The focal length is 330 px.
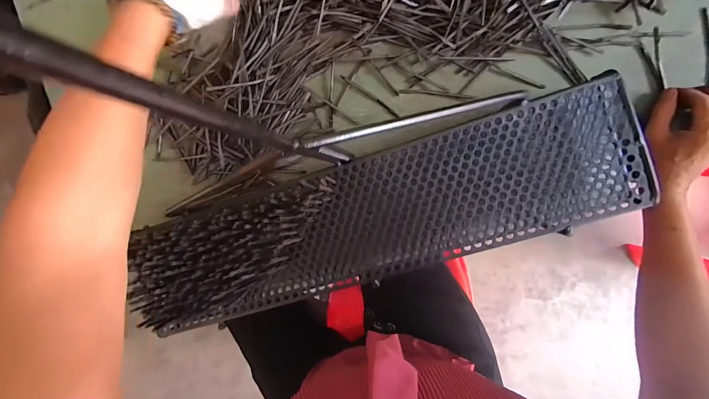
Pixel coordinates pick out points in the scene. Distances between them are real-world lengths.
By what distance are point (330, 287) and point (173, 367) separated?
1.172 m

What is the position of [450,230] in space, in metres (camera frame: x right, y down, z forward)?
(0.108, 0.034, 0.369)

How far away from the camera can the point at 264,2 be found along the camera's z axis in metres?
0.444

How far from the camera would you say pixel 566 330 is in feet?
3.503

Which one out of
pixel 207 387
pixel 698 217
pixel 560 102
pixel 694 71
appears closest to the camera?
pixel 560 102

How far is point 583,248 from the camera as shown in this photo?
39.32 inches

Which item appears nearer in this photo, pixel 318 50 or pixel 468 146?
pixel 468 146

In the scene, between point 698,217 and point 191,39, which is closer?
point 191,39

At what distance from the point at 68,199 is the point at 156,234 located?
0.543ft

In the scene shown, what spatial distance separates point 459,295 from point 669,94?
362mm

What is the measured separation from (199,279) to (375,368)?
224mm

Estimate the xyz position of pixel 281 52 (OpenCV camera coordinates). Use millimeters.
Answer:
(-99, -201, 451)

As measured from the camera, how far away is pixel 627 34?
399 millimetres

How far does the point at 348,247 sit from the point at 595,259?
965 millimetres

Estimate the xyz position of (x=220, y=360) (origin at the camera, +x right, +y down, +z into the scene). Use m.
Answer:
(-0.527, 0.632, 1.293)

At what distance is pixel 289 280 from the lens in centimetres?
40.1

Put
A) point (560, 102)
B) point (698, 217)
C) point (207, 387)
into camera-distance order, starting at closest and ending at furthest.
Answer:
point (560, 102), point (698, 217), point (207, 387)

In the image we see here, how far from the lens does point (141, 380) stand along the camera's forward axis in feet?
3.869

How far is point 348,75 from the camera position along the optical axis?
44.6 cm

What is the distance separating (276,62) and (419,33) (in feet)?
0.635

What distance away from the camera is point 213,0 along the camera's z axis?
1.091ft

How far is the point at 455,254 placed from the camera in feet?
1.221

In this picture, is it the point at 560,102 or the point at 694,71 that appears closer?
the point at 560,102
